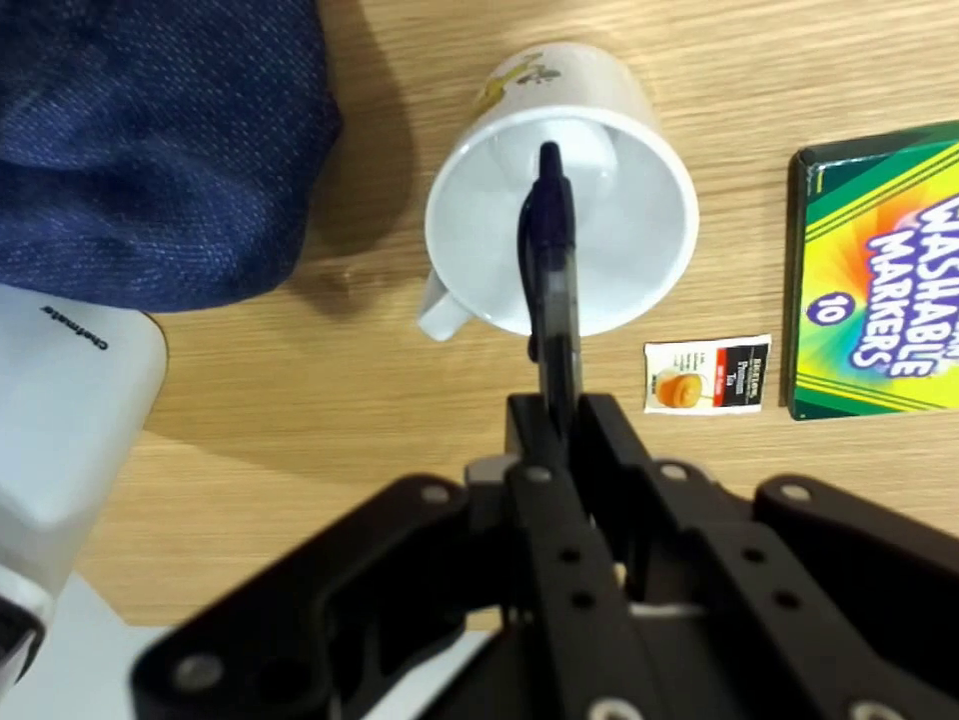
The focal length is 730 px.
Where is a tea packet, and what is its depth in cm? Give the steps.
Location: (707, 376)
Edge pixels: (646, 380), (763, 373)
Size in the image = √((763 − 646)² + (380 − 373)²) = 117 px
True size ≈ 6.3 cm
Distance from the camera = focal length × true size / size in the image = 730 × 6.3 / 117 = 39.3 cm
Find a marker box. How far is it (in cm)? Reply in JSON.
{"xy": [910, 279], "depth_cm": 34.1}
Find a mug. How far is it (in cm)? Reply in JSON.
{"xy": [649, 219], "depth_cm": 26.4}
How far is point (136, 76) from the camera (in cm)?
28.7
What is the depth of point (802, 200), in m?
0.323
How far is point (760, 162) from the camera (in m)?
0.323
